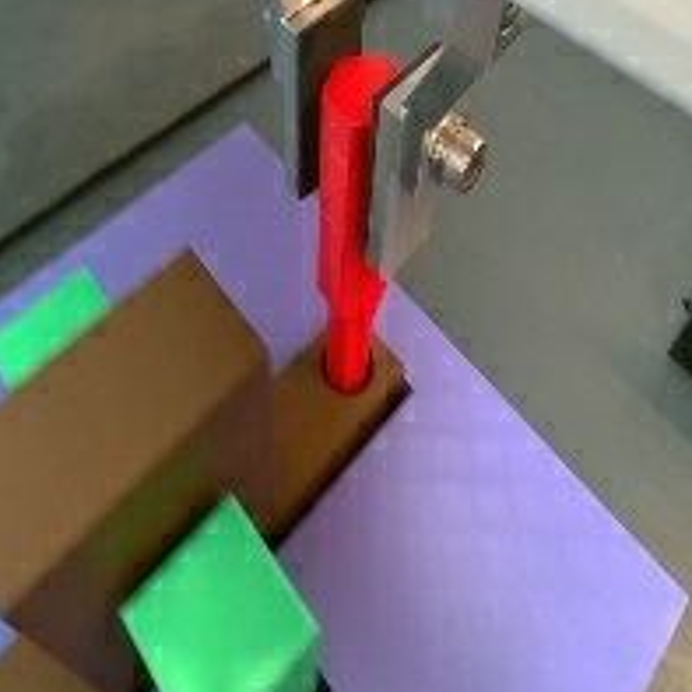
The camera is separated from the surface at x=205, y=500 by 12.6 centimeters.
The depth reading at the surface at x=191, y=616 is 11.3 centimeters.
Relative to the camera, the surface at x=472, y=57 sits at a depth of 10.3 centimeters.
